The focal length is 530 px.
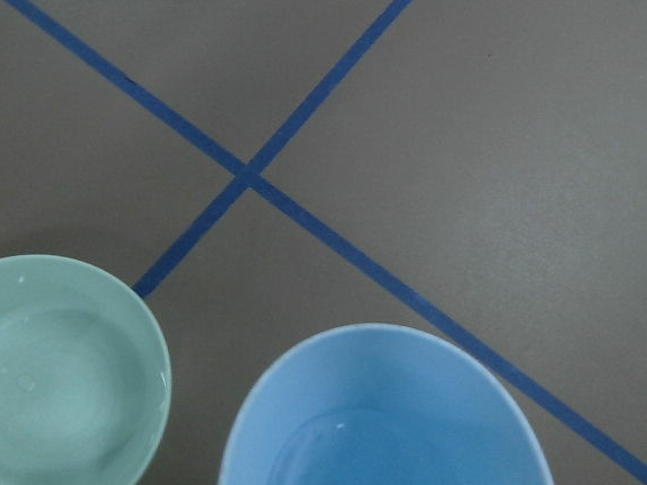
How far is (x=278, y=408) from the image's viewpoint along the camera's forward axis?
17.9 centimetres

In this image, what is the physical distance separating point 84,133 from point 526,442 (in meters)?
0.28

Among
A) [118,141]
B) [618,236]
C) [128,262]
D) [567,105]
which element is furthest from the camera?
[567,105]

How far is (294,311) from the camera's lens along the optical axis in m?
0.29

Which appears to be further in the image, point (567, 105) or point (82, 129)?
point (567, 105)

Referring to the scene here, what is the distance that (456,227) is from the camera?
32.3cm

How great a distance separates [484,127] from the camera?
34.8 centimetres

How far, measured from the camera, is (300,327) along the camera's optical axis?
0.29m

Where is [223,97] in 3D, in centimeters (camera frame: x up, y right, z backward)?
(9.0, -6.2, -32.7)

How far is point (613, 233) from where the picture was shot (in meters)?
0.34

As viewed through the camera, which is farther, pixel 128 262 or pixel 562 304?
pixel 562 304

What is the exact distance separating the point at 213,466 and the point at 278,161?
171 mm

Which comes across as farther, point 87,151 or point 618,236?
point 618,236

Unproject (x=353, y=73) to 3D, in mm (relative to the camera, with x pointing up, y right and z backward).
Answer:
(111, 20, -346)

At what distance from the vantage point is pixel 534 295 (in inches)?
12.50

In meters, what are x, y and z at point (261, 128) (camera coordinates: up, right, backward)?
(0.070, -0.038, -0.324)

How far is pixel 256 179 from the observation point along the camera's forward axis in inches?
12.34

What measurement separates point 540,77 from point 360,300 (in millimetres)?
210

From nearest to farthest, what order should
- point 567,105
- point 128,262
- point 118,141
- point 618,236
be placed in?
point 128,262 < point 118,141 < point 618,236 < point 567,105

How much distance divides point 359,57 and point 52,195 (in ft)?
0.68

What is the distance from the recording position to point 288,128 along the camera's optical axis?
12.85 inches

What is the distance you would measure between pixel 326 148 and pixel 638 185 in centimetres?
21.3

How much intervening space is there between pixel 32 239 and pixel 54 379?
0.08 metres
